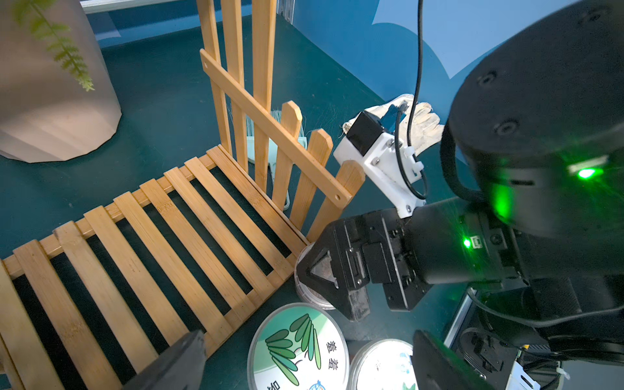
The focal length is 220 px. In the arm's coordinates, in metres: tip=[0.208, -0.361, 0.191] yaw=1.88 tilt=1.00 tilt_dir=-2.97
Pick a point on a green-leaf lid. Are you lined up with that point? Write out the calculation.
Green-leaf lid: at (296, 348)
Spot straight below the gripper: (283, 339)
Error right in the picture ≈ 0.011 m
Error up in the picture ≈ -0.006 m
Picture right, in the arm's axes = (cos(yaw), sin(yaw)) = (cos(1.88), sin(1.88)) = (-0.304, 0.953)
Picture up, in the arm's axes = (-sin(yaw), cos(yaw)) = (-0.953, -0.304)
Move = error right · picture right + error up · picture up = 0.011 · (-0.304, 0.953) + (-0.006) · (-0.953, -0.304) = (0.002, 0.012) m
Goal = tip + move = (0.208, -0.361) + (0.002, 0.012) = (0.210, -0.349) m
Distance to move = √(0.002² + 0.012²) = 0.012 m
Lined up (within 0.02 m)? 0.012 < 0.02, so yes
